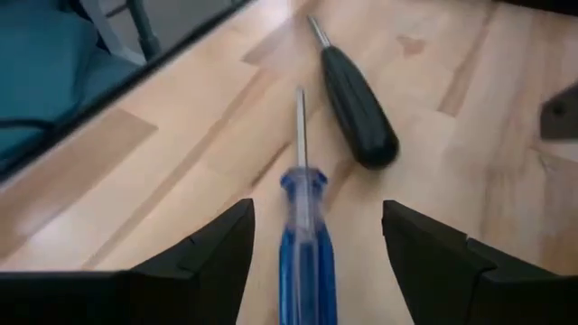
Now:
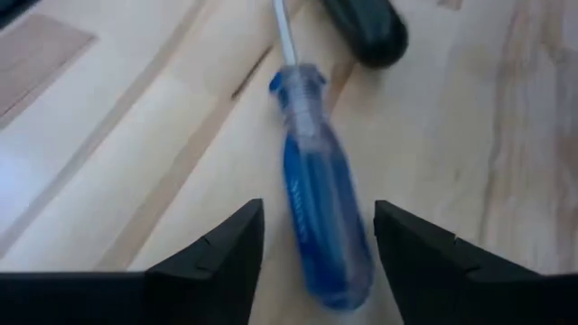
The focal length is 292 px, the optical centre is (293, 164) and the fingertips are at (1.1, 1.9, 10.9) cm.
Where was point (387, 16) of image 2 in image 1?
[382, 131]
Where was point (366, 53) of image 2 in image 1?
[362, 158]
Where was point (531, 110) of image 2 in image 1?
[517, 212]
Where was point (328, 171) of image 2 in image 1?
[315, 260]
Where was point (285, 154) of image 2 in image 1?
[282, 242]
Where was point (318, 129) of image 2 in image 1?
[312, 223]
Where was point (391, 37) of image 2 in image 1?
[383, 147]
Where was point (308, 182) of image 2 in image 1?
[297, 269]
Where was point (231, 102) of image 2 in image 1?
[250, 188]
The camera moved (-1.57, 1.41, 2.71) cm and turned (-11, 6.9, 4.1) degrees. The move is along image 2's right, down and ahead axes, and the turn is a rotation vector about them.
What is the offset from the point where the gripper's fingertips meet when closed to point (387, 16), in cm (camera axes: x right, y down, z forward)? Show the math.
Same point in image 1: (382, 131)
Lens distortion: small
Without the rotation = (382, 131) rotated by (11, -6.9, -4.1) degrees = (343, 69)
Disparity in y = 69 - 16 = 53 px
Pixels from centre = 69 - 164 = -95 px
Depth = (focal length * move down - pixels from centre * move ahead) / disparity = (292 * 1.41 - (-95) * 2.71) / 53 = (411.72 - (-257.45)) / 53 = 669.17 / 53 = 12.6 cm
Right of the camera = (x - centre x) * depth / focal length = (387 - 293) * 12.6 / 292 = 4.1 cm
Down from the camera = (y - centre y) * depth / focal length = (16 - 164) * 12.6 / 292 = -6.4 cm
From the fingertips = (right, down, depth) - fingertips = (4.1, -6.4, 12.6) - (1.1, 1.9, 10.9) = (3.0, -8.3, 1.7) cm
If I closed now, would that point be between the fingertips? no
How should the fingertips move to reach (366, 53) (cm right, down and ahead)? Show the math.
Same point in image 1: (362, 158)
Lens distortion: small
Without the rotation = (362, 158) rotated by (11, -6.9, -4.1) degrees = (324, 98)
Disparity in y = 98 - 53 = 45 px
Pixels from centre = 98 - 164 = -66 px
Depth = (focal length * move down - pixels from centre * move ahead) / disparity = (292 * 1.41 - (-66) * 2.71) / 45 = (411.72 - (-178.86)) / 45 = 590.58 / 45 = 13.1 cm
Right of the camera = (x - centre x) * depth / focal length = (366 - 293) * 13.1 / 292 = 3.3 cm
Down from the camera = (y - centre y) * depth / focal length = (53 - 164) * 13.1 / 292 = -5.0 cm
From the fingertips = (right, down, depth) - fingertips = (3.3, -5.0, 13.1) - (1.1, 1.9, 10.9) = (2.2, -6.9, 2.2) cm
If I closed now, would that point be between the fingertips? no
